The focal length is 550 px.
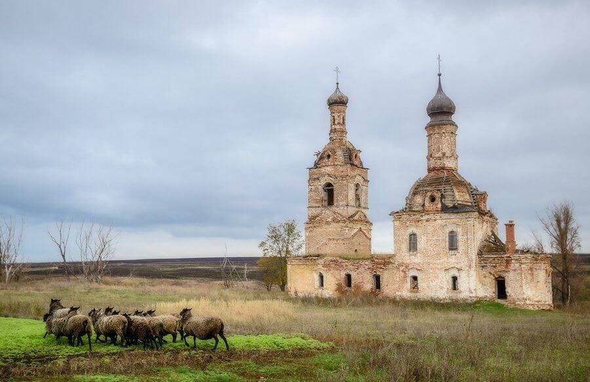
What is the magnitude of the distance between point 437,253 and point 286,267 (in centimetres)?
1781

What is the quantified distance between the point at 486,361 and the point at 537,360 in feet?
4.74

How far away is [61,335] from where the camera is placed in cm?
1384

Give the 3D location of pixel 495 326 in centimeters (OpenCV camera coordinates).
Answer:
(760, 512, 2080)

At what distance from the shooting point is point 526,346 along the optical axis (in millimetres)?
15461

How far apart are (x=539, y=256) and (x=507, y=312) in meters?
3.92

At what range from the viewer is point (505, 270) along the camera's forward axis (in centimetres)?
3175

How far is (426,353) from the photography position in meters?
14.0

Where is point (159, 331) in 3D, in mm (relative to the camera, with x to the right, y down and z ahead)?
(-3406, 3538, 13828)

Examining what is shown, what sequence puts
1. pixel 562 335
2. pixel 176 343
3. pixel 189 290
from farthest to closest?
pixel 189 290 → pixel 562 335 → pixel 176 343

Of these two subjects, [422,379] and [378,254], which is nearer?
[422,379]

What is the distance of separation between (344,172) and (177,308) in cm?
1996

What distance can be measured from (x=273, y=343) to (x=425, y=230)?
70.6 ft

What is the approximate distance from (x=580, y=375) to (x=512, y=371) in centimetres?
141

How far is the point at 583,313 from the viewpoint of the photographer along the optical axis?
28750 mm

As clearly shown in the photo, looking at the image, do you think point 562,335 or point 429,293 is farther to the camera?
point 429,293

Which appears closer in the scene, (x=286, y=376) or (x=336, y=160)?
(x=286, y=376)

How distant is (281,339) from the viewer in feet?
49.0

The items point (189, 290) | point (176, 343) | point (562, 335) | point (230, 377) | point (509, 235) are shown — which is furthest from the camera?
point (189, 290)

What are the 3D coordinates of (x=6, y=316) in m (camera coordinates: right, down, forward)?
(-10.75, 4.66, 20.50)

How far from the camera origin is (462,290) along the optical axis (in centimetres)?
3241

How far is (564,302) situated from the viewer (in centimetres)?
3578

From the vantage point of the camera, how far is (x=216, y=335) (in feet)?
44.4
